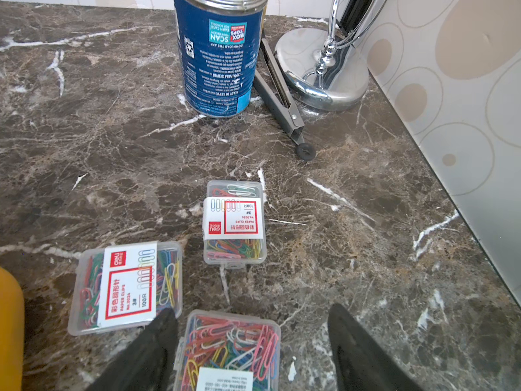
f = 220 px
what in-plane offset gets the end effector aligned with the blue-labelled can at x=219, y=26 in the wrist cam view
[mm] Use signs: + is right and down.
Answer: [-29, -122]
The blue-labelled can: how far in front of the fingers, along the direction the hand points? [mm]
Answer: 153
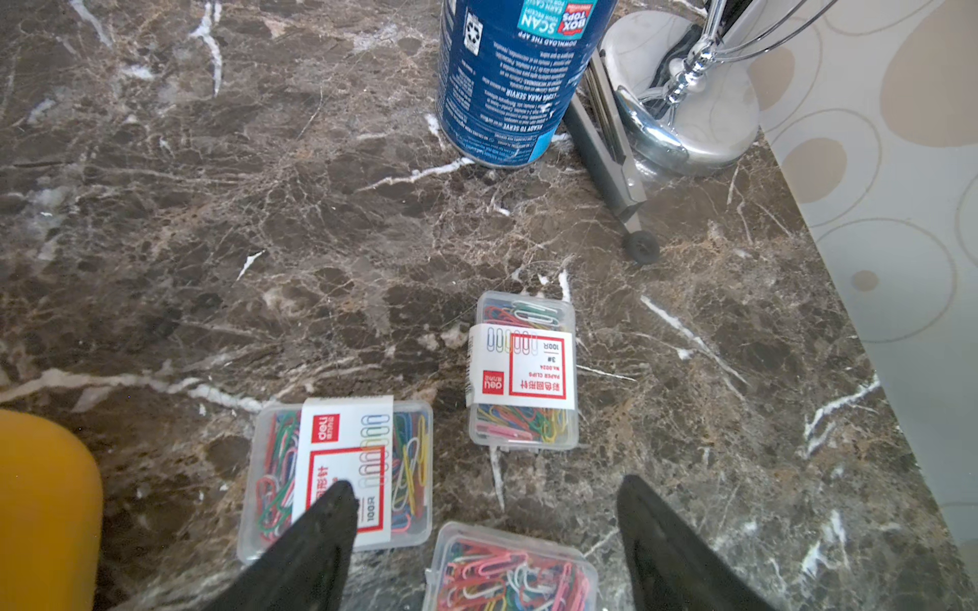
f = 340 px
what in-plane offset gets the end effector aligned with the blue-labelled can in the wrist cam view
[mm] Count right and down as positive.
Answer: [+12, -116]
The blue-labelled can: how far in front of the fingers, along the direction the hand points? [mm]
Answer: 127
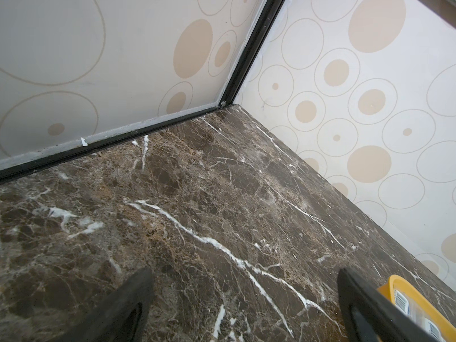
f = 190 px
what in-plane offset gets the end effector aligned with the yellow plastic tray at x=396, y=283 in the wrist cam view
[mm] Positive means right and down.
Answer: [+226, +177]
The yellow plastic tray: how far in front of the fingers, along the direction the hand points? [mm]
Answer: 118
